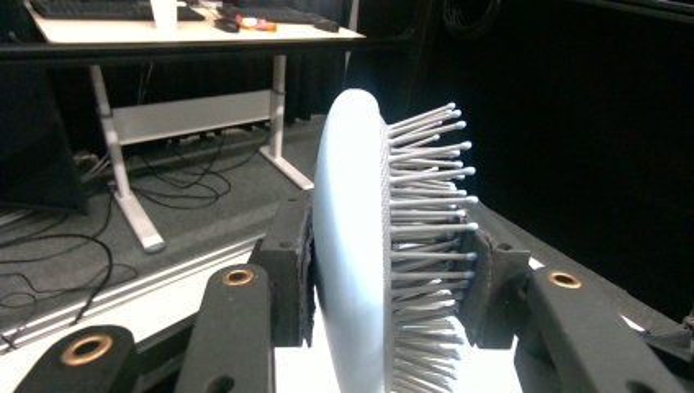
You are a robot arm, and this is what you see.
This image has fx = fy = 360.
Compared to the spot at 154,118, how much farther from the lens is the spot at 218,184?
10.5 in
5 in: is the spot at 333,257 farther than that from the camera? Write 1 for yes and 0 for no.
0
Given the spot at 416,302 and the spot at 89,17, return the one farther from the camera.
the spot at 89,17
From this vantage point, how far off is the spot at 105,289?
45.0 in
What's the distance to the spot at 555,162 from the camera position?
47.5 in
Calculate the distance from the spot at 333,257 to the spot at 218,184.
68.0 in
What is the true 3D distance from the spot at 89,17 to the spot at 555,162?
58.5 in
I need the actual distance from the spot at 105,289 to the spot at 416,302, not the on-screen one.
53.1 in
